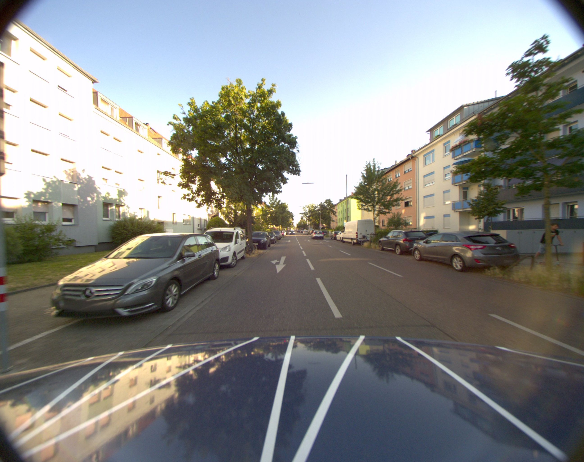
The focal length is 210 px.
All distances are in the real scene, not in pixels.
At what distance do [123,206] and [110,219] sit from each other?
5.39 feet

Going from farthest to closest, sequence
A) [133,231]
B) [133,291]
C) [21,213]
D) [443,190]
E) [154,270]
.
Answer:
[443,190], [133,231], [21,213], [154,270], [133,291]

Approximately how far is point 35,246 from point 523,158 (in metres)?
19.7

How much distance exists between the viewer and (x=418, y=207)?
30.0 metres

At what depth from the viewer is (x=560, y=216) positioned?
48.8ft

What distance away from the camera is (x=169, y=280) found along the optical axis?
4.13 meters

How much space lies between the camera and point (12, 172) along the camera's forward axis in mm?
10285

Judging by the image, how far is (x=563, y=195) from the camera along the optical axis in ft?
48.1

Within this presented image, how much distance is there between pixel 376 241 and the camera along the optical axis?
59.0 ft

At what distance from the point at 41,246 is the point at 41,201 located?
13.1 feet

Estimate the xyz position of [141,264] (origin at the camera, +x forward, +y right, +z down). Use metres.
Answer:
(4.42, -3.28, 0.66)

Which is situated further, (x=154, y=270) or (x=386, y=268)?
(x=386, y=268)

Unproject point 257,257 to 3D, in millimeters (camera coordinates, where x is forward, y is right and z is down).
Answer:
(13035, -2264, 1543)

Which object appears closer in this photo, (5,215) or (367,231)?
(5,215)

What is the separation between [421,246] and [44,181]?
20.6 meters

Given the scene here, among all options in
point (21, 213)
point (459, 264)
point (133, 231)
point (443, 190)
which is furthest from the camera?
point (443, 190)

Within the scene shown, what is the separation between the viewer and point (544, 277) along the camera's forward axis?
5691 mm

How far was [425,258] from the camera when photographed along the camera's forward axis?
31.8 feet

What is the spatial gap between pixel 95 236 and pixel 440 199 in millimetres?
34377

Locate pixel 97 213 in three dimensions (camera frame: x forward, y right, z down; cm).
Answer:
(1511, -1442, -149)

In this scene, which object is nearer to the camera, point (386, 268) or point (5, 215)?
point (386, 268)

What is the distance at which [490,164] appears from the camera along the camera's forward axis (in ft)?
21.7

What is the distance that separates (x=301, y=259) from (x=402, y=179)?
101ft
